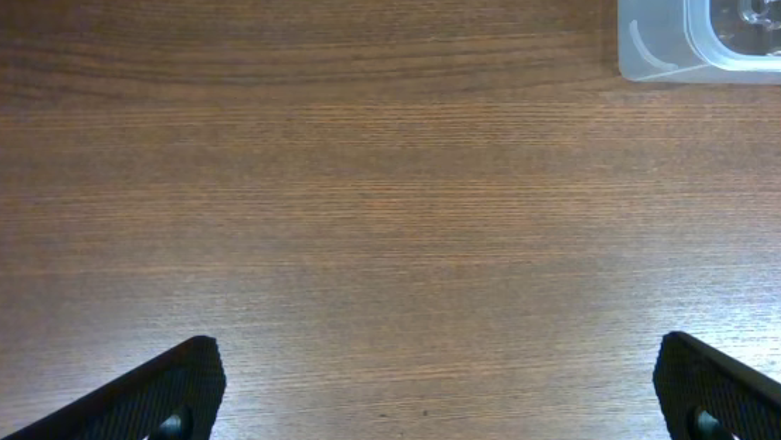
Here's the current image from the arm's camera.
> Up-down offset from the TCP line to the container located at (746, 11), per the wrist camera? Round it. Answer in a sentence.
In the wrist camera image, the vertical offset of the container from the gripper's pointing line is 2 inches up.
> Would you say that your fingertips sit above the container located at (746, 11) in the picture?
No.
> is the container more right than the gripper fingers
Yes
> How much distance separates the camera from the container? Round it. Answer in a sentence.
From the viewpoint of this photo, the container is 11 inches away.
